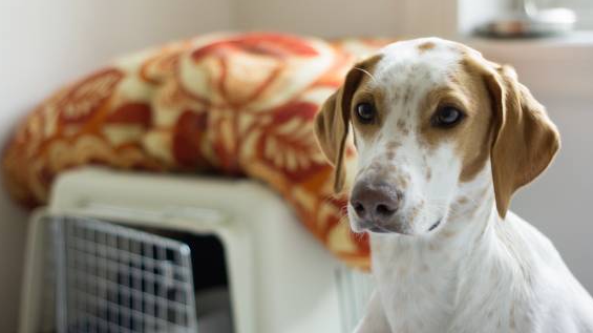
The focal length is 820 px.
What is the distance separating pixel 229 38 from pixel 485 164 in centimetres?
84

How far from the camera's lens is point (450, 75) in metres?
0.86

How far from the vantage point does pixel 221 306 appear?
5.79 ft

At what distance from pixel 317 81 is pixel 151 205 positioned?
412mm

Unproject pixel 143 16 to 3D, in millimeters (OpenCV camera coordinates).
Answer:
(-390, -382, 2074)

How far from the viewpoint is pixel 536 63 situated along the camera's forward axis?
159cm

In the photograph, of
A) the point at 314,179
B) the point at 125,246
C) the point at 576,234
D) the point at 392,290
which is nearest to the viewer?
the point at 392,290

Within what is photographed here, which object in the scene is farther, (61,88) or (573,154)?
(61,88)

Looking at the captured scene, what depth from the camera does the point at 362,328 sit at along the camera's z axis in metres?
1.02

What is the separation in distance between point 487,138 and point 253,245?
609mm

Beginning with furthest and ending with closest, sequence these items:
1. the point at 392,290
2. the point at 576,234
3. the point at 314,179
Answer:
the point at 576,234, the point at 314,179, the point at 392,290

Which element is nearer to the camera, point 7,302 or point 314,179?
point 314,179

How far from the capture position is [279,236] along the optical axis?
4.53ft

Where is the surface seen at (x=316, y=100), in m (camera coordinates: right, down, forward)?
(0.03, -0.11, 1.39)

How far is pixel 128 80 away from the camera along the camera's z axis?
167 centimetres

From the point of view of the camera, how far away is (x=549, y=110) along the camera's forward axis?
160 cm

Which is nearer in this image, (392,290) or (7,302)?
(392,290)

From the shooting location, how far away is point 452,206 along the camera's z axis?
0.89m

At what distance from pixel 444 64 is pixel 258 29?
57.0 inches

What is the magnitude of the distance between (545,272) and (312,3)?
4.32ft

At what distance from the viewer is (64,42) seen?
6.33ft

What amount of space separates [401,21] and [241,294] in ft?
2.69

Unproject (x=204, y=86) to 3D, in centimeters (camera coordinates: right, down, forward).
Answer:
(-17, -15, 151)
